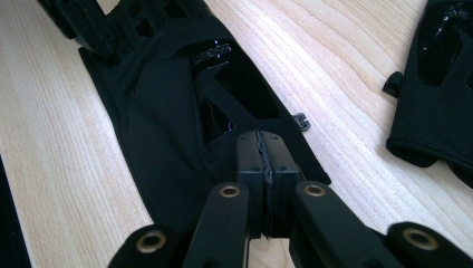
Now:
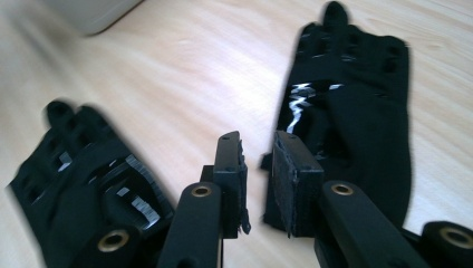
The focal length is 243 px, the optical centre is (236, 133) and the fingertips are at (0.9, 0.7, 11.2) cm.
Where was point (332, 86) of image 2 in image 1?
out of view
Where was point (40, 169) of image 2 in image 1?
[123, 30]
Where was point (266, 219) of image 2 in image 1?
[388, 145]
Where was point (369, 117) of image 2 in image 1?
out of view
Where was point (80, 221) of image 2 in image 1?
[168, 97]
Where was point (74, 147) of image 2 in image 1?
[162, 15]
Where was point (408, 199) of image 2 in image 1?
out of view
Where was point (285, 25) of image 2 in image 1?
out of view
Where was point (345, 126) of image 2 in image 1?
out of view
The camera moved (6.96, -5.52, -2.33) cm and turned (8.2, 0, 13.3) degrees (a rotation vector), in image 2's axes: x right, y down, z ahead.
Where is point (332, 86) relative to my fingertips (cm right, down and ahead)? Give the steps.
Match in image 1: out of view, so can't triangulate
Depth: about 19.6 cm
Right of the camera = (x - centre x) * depth / focal length = (332 - 236) * 19.6 / 243 = 7.7 cm
Down from the camera = (y - centre y) * depth / focal length = (86 - 133) * 19.6 / 243 = -3.8 cm
From the fingertips = (right, down, depth) - fingertips = (7.7, -3.8, 19.6) - (0.9, 0.7, 11.2) = (6.8, -4.5, 8.4) cm
Would the fingertips close on that exact spot? no
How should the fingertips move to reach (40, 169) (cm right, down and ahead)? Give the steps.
Match in image 1: (123, 30)
Lens distortion: small
Without the rotation = (123, 30) rotated by (-8.2, 0, -13.3) degrees = (112, 96)
Parallax in y = 96 - 169 = -73 px
Pixels from centre = 96 - 133 = -37 px
Depth = (focal length * move down - pixels from centre * move ahead) / parallax = (243 * (-5.52) - (-37) * (-2.33)) / (-73) = (-1341.36 - 86.21) / (-73) = -1427.57 / (-73) = 19.6 cm
Right of the camera = (x - centre x) * depth / focal length = (40 - 236) * 19.6 / 243 = -15.8 cm
Down from the camera = (y - centre y) * depth / focal length = (169 - 133) * 19.6 / 243 = 2.9 cm
From the fingertips = (right, down, depth) - fingertips = (-15.8, 2.9, 19.6) - (0.9, 0.7, 11.2) = (-16.7, 2.2, 8.4) cm
Would the fingertips close on that exact spot? no
